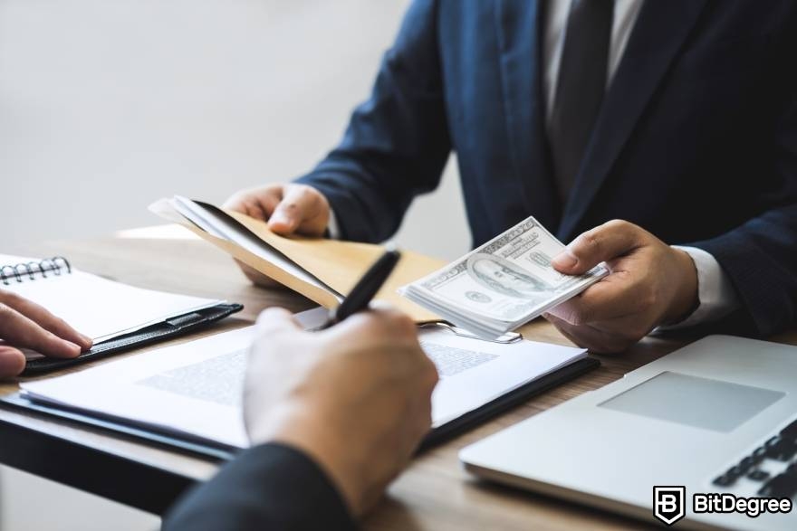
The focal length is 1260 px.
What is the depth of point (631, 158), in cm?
106.2
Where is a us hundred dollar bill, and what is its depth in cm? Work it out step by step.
Pixel: (502, 280)
Edge pixels: (411, 298), (601, 266)
Size in pixels = √((601 − 411)² + (298 − 266)²) = 193 px
Real size ≈ 12.1 cm
Depth = focal length × real size / size in pixels = 1260 × 12.1 / 193 = 79.0 cm
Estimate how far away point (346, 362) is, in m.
0.591
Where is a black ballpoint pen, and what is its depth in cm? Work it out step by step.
Pixel: (364, 289)
Edge pixels: (322, 329), (398, 251)
Size in pixels = √((398 − 322)² + (329 − 251)²) = 109 px
Real size ≈ 5.3 cm
Depth = focal length × real size / size in pixels = 1260 × 5.3 / 109 = 61.3 cm
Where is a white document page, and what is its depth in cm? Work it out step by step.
Pixel: (221, 376)
Edge pixels: (26, 394), (583, 354)
Size in pixels = √((583 − 26)² + (394 − 354)²) = 558 px
Real size ≈ 32.3 cm
Depth = focal length × real size / size in pixels = 1260 × 32.3 / 558 = 72.9 cm
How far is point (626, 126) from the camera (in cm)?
104.6
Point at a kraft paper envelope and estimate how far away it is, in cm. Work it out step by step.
Pixel: (321, 262)
Edge pixels: (149, 208), (437, 317)
Size in pixels = √((437 − 149)² + (317 − 208)²) = 308 px
Real size ≈ 22.2 cm
Depth = focal length × real size / size in pixels = 1260 × 22.2 / 308 = 90.8 cm
